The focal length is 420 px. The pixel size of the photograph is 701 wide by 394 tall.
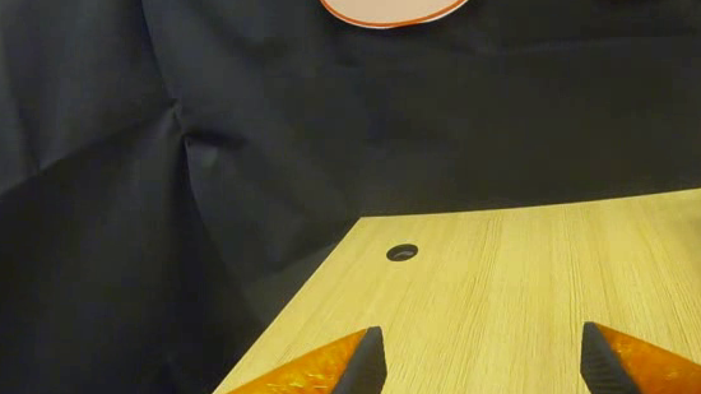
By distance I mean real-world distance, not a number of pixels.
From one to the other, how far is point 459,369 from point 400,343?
0.09 meters

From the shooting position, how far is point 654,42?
1.236ft

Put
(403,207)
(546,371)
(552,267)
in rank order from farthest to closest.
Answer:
1. (403,207)
2. (552,267)
3. (546,371)

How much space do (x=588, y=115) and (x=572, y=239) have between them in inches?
8.12

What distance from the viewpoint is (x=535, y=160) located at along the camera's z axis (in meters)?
0.54

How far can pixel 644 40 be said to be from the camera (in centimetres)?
38.1

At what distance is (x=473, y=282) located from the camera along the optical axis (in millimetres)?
524

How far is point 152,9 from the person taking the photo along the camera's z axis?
58.2cm

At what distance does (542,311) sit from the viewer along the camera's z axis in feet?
1.40

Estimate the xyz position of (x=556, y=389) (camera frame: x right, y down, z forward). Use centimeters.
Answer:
(18.3, 22.3, 32.3)

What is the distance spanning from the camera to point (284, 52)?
0.60m

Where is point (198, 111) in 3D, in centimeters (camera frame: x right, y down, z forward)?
(-27.3, -15.7, 66.6)

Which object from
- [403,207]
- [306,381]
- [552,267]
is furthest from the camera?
[403,207]

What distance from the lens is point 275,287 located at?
808 millimetres

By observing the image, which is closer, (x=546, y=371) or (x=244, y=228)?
(x=546, y=371)

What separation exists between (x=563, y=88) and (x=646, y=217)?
0.27 m

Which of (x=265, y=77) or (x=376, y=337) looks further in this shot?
(x=265, y=77)

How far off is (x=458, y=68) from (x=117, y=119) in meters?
0.54

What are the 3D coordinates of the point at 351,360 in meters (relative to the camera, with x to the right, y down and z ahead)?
(-0.003, 0.063, 0.130)

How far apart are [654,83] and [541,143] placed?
0.625ft

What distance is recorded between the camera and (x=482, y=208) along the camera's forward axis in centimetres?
63.8

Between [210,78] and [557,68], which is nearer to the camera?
[557,68]

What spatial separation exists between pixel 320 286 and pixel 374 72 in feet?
1.22
